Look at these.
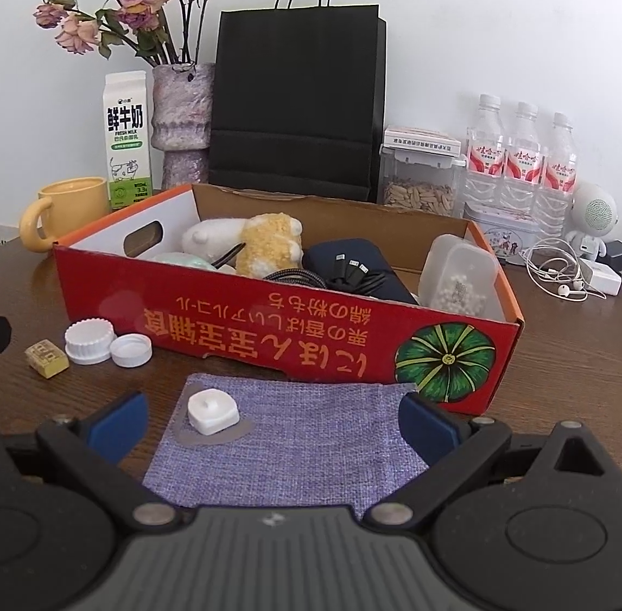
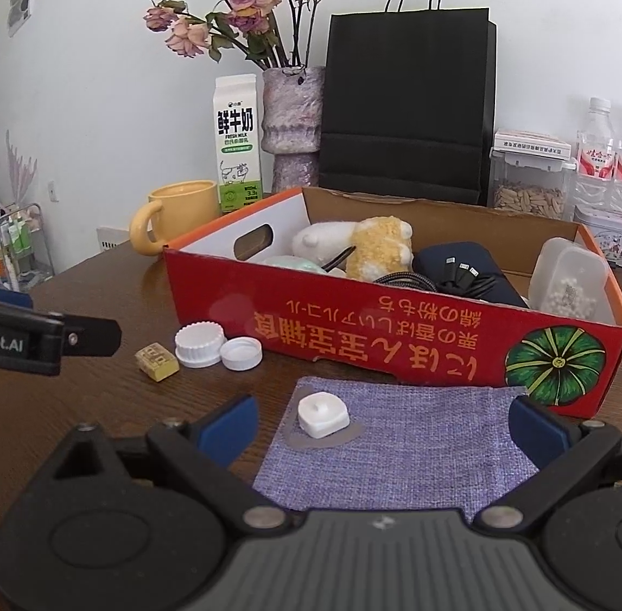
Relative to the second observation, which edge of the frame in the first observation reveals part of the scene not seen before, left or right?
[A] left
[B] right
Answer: [B]
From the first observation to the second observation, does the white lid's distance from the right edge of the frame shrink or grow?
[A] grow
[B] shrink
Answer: [B]
